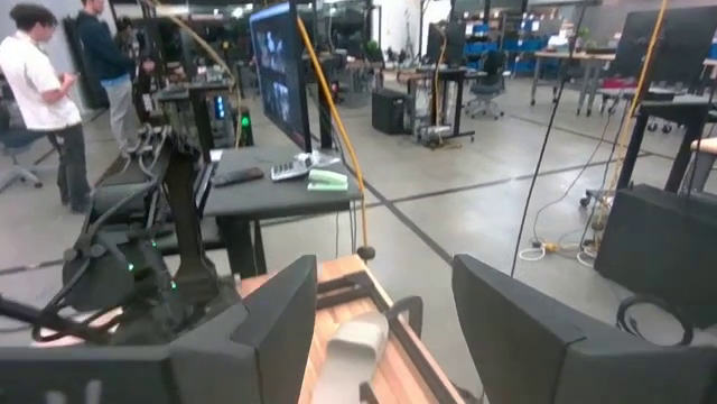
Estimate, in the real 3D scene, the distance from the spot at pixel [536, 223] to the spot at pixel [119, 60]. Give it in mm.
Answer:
4712 millimeters
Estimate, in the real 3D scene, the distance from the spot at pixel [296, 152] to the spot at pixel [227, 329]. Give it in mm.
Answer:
1421 millimeters
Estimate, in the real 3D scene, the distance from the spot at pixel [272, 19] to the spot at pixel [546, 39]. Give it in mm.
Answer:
5980 millimeters
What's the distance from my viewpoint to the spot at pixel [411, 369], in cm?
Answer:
69.5 centimeters
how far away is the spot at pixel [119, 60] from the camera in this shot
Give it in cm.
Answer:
412.1 centimeters
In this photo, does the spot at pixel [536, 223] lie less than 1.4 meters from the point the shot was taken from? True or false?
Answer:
false
